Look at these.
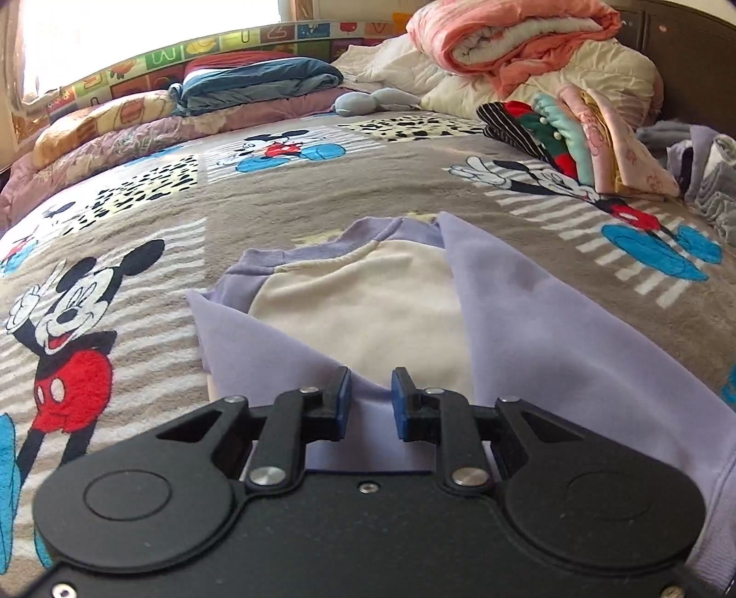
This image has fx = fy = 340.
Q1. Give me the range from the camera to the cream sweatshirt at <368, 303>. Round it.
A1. Approximately 22 cm

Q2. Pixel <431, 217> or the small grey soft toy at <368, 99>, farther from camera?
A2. The small grey soft toy at <368, 99>

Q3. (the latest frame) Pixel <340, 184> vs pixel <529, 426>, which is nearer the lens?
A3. Pixel <529, 426>

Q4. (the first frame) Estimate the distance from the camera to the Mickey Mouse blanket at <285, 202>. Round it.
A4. Approximately 36 cm

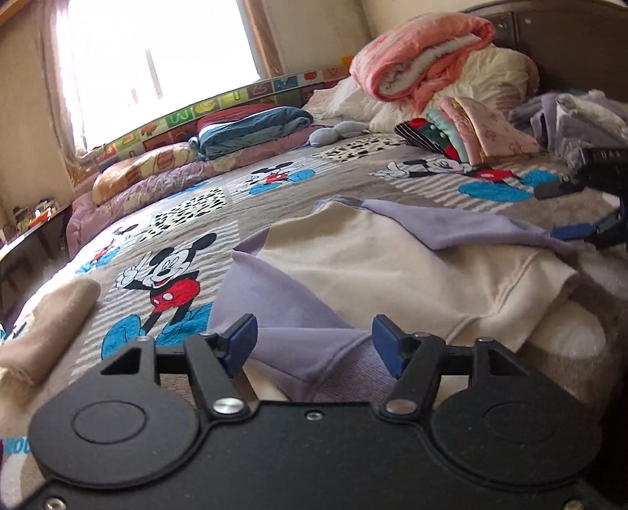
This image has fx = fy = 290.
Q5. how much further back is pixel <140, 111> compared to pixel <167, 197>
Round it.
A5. Approximately 28 cm

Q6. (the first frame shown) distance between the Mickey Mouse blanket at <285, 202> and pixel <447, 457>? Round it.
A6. Approximately 34 cm

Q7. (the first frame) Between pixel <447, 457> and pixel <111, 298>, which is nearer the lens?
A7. Pixel <447, 457>

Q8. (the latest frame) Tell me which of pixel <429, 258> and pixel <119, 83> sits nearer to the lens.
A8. Pixel <429, 258>

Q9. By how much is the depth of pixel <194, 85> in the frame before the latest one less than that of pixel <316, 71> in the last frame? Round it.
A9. 79 cm

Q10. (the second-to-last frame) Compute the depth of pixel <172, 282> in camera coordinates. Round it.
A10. Approximately 25 cm

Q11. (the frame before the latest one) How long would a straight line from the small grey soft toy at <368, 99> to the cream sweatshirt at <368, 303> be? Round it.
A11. Approximately 87 cm

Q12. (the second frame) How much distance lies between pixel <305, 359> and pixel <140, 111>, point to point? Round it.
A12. Approximately 192 cm

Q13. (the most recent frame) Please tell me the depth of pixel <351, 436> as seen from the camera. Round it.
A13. Approximately 5 cm

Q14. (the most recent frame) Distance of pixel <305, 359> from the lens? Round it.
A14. Approximately 19 cm

